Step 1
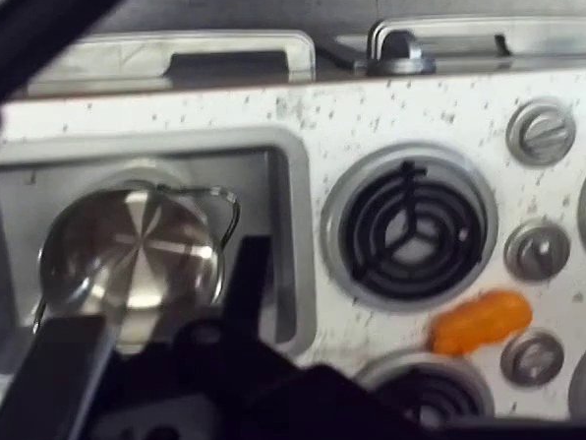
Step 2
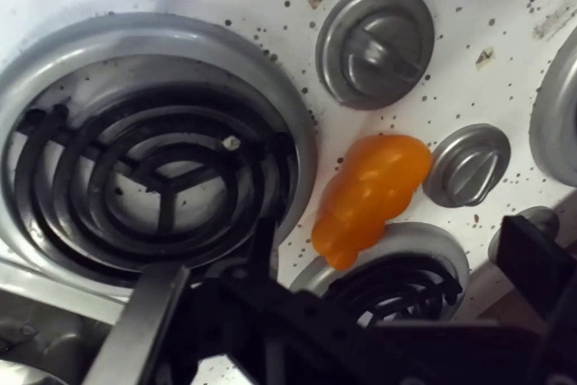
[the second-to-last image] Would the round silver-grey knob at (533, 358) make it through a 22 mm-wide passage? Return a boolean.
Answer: False
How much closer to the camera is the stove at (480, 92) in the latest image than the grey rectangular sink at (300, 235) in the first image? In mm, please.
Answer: 317
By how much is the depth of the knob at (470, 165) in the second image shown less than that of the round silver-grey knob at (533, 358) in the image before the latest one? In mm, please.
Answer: 359
